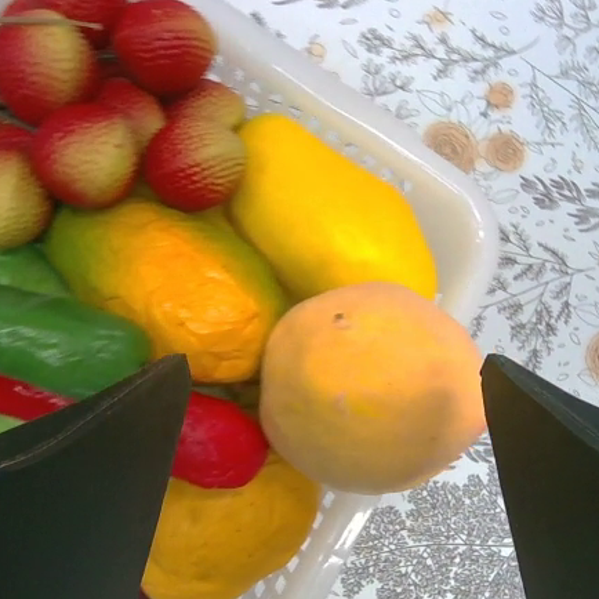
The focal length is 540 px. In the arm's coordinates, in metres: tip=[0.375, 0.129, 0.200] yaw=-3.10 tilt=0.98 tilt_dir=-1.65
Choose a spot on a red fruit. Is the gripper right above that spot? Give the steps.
Red fruit: pixel (162, 37)
Going straight down, the gripper lands at: (324, 366)
Error right in the image ≈ -0.058 m
Error up in the image ≈ 0.124 m
Image right, in the arm's axes = (cos(yaw), sin(yaw)) = (cos(-3.10), sin(-3.10)) = (-0.999, -0.042)
Image up, in the arm's axes = (-sin(yaw), cos(yaw)) = (0.042, -0.999)
Move = error right × image right + error up × image up = -0.058 × (-0.999, -0.042) + 0.124 × (0.042, -0.999) = (0.063, -0.121) m
Target = tip + move = (0.375, 0.129) + (0.063, -0.121) = (0.438, 0.008) m
Distance to move = √(0.063² + (-0.121)²) = 0.136 m
Lined up (within 0.02 m)? 0.136 ≥ 0.02, so no
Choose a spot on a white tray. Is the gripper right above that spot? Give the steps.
White tray: pixel (269, 72)
Going straight down, the gripper lands at: (324, 366)
Error right in the image ≈ -0.016 m
Error up in the image ≈ 0.127 m
Image right, in the arm's axes = (cos(yaw), sin(yaw)) = (cos(-3.10), sin(-3.10)) = (-0.999, -0.042)
Image up, in the arm's axes = (-sin(yaw), cos(yaw)) = (0.042, -0.999)
Move = error right × image right + error up × image up = -0.016 × (-0.999, -0.042) + 0.127 × (0.042, -0.999) = (0.021, -0.126) m
Target = tip + move = (0.375, 0.129) + (0.021, -0.126) = (0.396, 0.003) m
Distance to move = √(0.021² + (-0.126)²) = 0.128 m
Lined up (within 0.02 m)? 0.128 ≥ 0.02, so no
